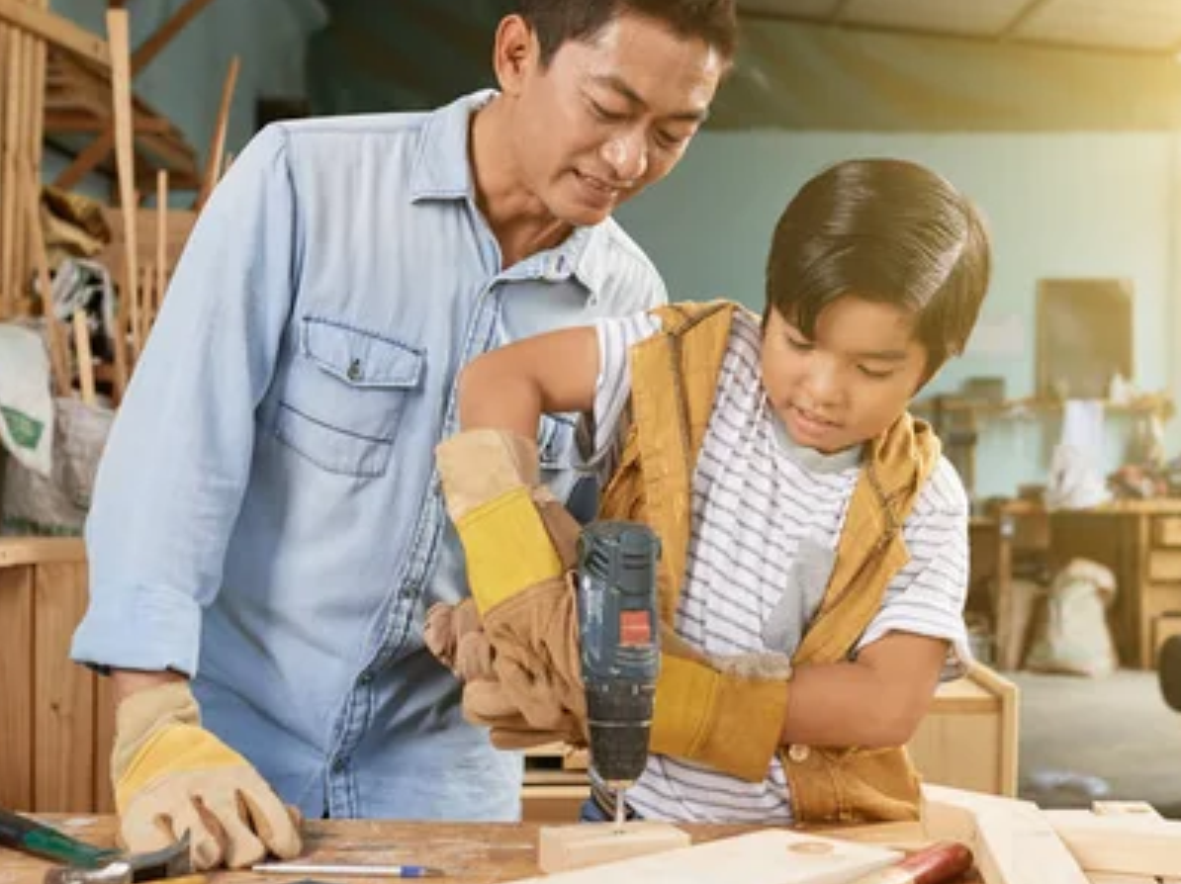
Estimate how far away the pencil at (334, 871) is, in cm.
135.0
